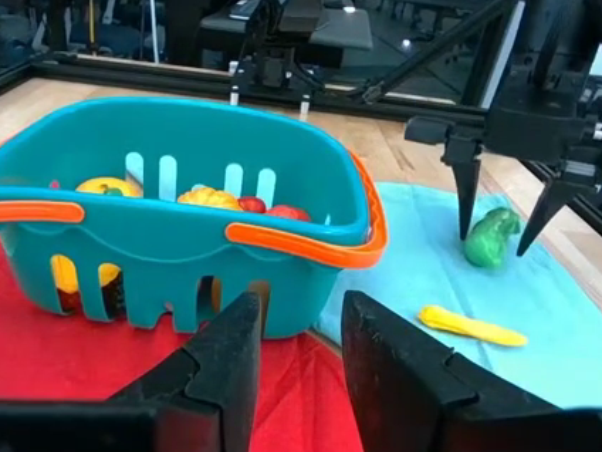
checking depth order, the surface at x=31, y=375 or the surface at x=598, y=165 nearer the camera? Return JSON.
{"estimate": "surface at x=31, y=375"}
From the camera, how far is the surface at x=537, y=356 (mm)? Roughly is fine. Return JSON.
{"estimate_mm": 317}
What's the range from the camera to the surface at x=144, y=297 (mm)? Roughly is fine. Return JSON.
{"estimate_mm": 248}
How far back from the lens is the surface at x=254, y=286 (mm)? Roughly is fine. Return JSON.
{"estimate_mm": 246}
